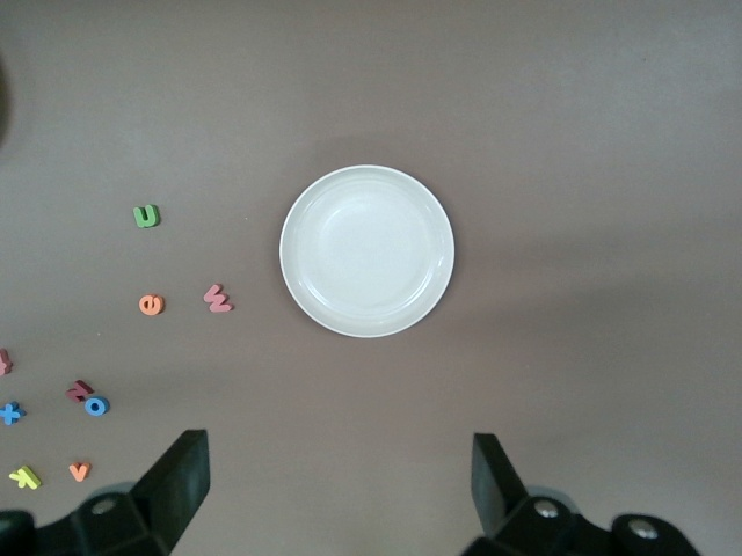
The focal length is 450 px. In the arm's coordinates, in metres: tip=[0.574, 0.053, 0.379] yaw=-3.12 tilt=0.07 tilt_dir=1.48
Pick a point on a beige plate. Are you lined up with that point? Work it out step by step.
Beige plate: pixel (366, 250)
Spot straight below the gripper: (364, 270)
Offset right in the image ≈ 0.004 m
Offset up in the image ≈ 0.024 m
Image right, in the arm's axes = (cos(yaw), sin(yaw)) = (cos(-3.12), sin(-3.12)) = (-1.000, -0.022)
Image up, in the arm's axes = (-sin(yaw), cos(yaw)) = (0.022, -1.000)
Move = offset right × image right + offset up × image up = 0.004 × (-1.000, -0.022) + 0.024 × (0.022, -1.000) = (-0.003, -0.024) m
Goal = tip + move = (0.574, 0.053) + (-0.003, -0.024) = (0.571, 0.029) m
Length of the move = √((-0.003)² + (-0.024)²) = 0.024 m
Lined up (within 0.02 m)? 0.024 ≥ 0.02, so no
